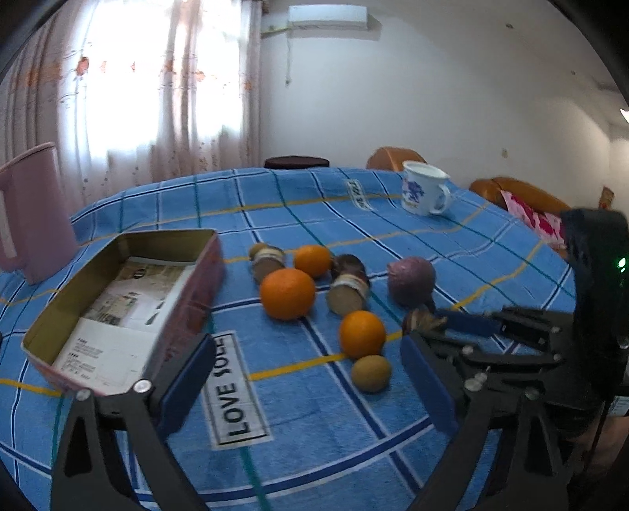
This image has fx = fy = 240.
Question: Judging by the image, how wide do you think the orange seen at (x=287, y=291) is? [mm] Tell me briefly.
Answer: Around 45 millimetres across.

Question: camera to the small yellow fruit seen at (x=370, y=371) distance pls
[mm] Tell me briefly.
Answer: Around 140 millimetres.

